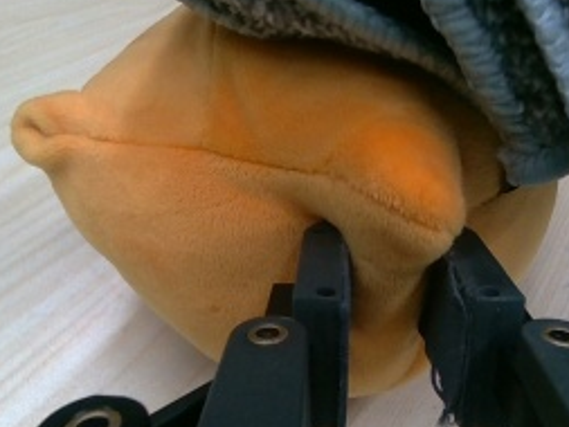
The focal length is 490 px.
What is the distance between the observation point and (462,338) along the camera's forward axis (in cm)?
7.2

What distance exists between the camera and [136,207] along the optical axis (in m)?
0.104

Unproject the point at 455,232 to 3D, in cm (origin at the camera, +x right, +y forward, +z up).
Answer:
(3.0, 8.2, -0.3)

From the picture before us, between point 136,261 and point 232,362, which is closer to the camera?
point 232,362

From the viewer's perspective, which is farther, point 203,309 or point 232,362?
point 203,309

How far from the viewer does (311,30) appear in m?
0.101

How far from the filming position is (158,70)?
0.345 feet

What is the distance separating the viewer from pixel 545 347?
62mm

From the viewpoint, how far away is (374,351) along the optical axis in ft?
0.316

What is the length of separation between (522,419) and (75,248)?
166mm

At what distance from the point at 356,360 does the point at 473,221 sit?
39mm

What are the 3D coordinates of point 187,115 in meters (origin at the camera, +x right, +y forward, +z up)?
(-0.019, 0.101, 0.019)

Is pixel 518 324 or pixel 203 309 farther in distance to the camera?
pixel 203 309

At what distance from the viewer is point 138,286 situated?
0.122 metres

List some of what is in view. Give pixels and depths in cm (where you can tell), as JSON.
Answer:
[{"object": "cloth", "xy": [543, 68]}, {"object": "toy", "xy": [239, 178], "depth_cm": 9.7}]

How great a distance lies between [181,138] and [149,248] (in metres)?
0.024

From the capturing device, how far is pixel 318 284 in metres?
0.077

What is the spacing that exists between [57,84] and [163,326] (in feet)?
0.483
